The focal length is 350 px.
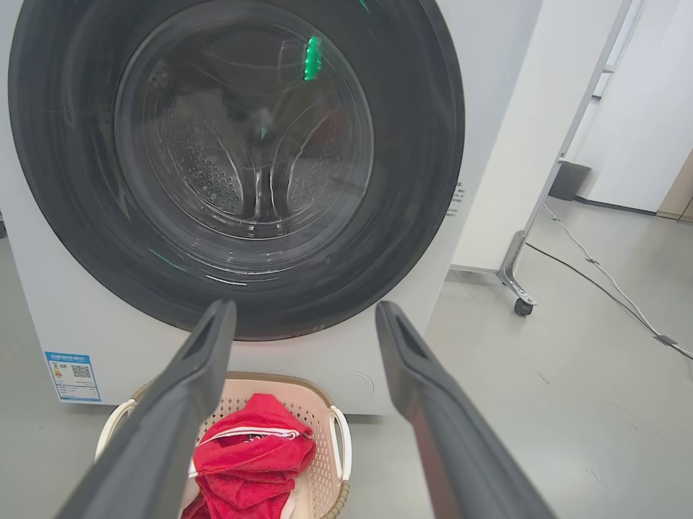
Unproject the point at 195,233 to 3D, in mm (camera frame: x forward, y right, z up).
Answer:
(438, -193, 33)

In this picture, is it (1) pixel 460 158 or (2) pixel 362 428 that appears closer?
(1) pixel 460 158

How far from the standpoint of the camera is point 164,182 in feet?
1.40

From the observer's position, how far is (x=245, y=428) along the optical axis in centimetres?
43.2

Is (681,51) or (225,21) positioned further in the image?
(681,51)

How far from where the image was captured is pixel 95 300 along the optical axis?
0.44m

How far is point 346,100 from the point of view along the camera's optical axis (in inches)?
15.74

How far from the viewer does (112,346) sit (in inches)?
18.74

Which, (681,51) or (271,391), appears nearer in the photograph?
(271,391)

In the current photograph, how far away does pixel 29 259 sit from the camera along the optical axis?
40.4cm

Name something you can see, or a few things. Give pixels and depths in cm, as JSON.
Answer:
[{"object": "door", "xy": [58, 179], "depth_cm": 35.7}]

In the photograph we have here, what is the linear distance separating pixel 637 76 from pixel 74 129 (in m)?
3.06

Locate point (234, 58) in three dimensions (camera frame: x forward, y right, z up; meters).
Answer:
(0.384, -0.122, 0.221)

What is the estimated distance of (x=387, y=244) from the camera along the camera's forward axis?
0.43 metres

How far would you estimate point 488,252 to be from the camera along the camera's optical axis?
1.21m

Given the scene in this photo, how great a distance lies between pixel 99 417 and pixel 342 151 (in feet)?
1.75

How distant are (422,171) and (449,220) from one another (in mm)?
96

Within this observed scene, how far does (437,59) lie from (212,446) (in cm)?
49.8
